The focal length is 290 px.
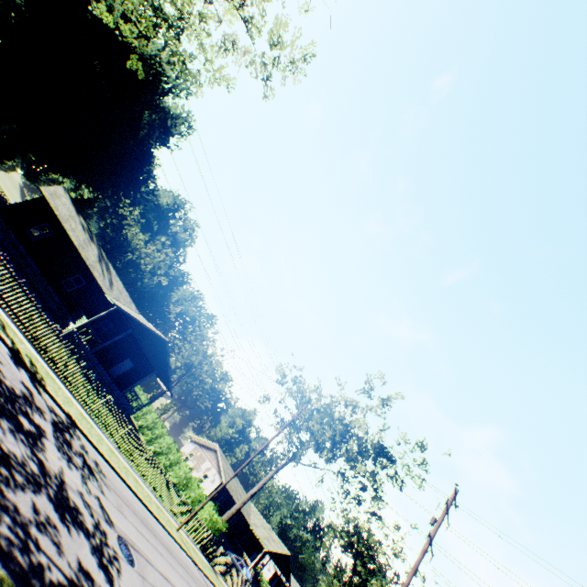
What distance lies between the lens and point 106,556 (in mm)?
8055

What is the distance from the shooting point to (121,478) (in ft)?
47.3

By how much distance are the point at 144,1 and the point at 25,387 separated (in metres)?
22.5

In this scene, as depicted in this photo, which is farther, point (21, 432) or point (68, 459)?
point (68, 459)

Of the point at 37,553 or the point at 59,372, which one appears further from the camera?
the point at 59,372

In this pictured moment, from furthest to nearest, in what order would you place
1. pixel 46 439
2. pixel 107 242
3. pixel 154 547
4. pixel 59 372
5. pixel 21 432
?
pixel 107 242
pixel 59 372
pixel 154 547
pixel 46 439
pixel 21 432

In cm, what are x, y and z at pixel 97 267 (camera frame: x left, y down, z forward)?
(1929, -257, 2891)

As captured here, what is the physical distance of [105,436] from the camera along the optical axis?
16156mm

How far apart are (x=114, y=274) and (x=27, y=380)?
25137mm

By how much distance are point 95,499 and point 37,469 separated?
3.40m

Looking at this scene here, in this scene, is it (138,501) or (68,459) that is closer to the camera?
(68,459)

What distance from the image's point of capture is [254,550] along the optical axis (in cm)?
4581

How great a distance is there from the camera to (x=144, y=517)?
14.0 meters

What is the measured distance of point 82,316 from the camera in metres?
26.0

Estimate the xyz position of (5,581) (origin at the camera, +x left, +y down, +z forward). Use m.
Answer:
(4.31, 4.31, 4.40)

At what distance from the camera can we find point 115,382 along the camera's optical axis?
95.6 ft

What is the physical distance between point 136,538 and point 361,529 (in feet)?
168

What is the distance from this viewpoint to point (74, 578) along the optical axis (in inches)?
242

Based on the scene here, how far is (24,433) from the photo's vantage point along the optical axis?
798cm

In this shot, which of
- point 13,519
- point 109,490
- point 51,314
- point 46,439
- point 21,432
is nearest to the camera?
point 13,519

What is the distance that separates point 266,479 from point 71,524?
25.1 meters

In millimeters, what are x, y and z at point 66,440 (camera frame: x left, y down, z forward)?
(8224, 5333, 10633)

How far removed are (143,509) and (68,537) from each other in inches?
384
